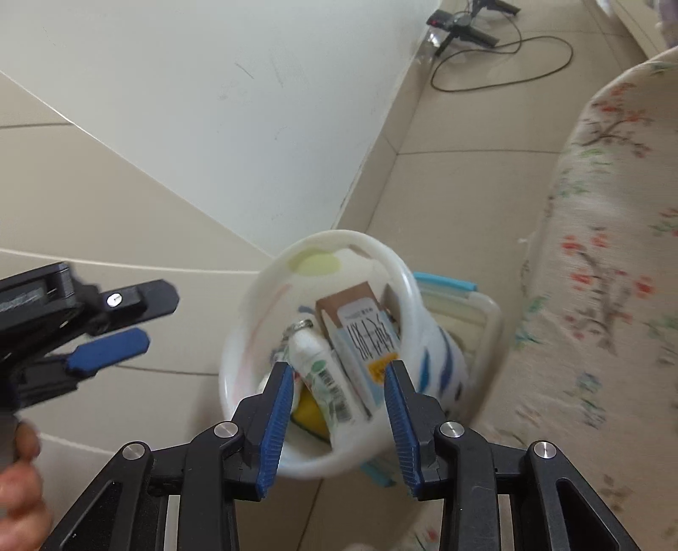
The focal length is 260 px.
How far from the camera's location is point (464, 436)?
0.219 ft

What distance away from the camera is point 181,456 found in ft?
0.203

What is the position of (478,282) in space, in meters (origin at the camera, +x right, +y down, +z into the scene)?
(0.241, 0.000, 0.471)

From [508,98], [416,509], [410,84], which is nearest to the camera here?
[416,509]

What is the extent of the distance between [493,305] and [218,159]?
0.433 metres

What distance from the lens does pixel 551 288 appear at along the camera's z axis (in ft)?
0.414

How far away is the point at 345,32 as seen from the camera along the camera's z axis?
0.512 m

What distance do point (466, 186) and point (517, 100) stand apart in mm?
325

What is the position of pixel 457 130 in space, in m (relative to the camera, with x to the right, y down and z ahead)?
(0.295, -0.385, 0.623)

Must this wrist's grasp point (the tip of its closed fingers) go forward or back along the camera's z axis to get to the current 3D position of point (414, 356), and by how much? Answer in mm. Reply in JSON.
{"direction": "forward", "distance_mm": 29}

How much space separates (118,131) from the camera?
0.258 metres

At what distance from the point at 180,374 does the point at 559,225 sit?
14.36 inches

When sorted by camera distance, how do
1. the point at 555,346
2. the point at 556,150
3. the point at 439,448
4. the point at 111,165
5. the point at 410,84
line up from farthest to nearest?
1. the point at 410,84
2. the point at 556,150
3. the point at 111,165
4. the point at 555,346
5. the point at 439,448

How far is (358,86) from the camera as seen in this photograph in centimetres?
57.4

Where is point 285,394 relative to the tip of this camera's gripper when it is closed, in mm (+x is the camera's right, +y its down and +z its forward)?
(-20, 3, -33)

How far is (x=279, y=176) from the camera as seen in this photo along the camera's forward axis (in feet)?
1.549

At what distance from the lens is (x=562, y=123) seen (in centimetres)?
45.0

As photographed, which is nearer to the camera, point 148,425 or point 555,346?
point 555,346

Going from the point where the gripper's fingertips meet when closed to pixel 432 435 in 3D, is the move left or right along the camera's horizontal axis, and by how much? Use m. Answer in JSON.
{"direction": "right", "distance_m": 0.024}

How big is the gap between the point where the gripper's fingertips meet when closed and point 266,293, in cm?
13.4

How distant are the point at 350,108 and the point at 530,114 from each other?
441 millimetres

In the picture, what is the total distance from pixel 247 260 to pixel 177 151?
0.195 m

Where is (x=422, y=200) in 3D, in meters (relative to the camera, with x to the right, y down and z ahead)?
(0.180, -0.183, 0.612)

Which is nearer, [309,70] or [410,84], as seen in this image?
[309,70]

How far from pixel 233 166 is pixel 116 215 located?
226 millimetres

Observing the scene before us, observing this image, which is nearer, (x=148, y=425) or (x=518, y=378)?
(x=518, y=378)

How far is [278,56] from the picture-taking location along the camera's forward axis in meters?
0.414
